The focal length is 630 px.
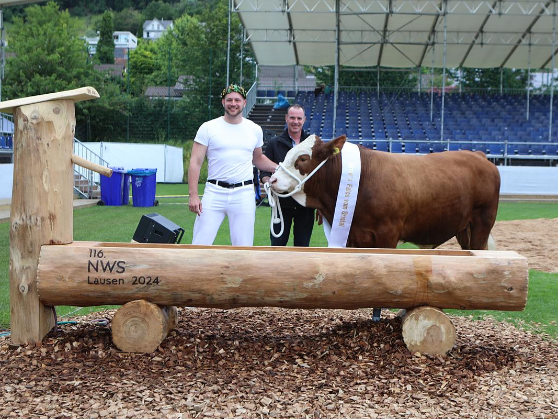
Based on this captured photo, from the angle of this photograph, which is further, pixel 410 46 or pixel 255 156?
pixel 410 46

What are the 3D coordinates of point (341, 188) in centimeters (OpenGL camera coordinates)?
(52, 18, -524)

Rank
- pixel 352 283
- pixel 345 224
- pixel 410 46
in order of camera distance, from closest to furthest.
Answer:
pixel 352 283, pixel 345 224, pixel 410 46

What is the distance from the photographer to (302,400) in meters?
3.68

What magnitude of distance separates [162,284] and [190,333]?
2.16 ft

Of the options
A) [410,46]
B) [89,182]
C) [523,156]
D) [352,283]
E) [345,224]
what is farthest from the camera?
[410,46]

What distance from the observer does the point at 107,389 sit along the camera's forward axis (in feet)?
12.4

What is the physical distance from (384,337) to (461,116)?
27.7 m

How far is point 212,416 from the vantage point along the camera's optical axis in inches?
137

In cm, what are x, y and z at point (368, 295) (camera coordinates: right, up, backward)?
(62, -59, -428)

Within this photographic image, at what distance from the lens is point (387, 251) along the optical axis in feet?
15.2

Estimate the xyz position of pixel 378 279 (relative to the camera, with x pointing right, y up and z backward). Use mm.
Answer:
(676, -475, -4253)

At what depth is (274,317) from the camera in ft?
17.8

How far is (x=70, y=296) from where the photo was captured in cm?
432

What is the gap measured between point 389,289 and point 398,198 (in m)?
1.30

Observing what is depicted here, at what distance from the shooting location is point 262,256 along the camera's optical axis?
14.0 feet

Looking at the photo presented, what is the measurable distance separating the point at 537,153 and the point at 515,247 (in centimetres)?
1649

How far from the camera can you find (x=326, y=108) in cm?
3175

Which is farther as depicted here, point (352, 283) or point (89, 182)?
point (89, 182)

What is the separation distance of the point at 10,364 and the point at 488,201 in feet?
14.7

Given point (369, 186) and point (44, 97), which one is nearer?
point (44, 97)

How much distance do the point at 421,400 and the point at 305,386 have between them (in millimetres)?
702

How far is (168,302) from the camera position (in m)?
4.33
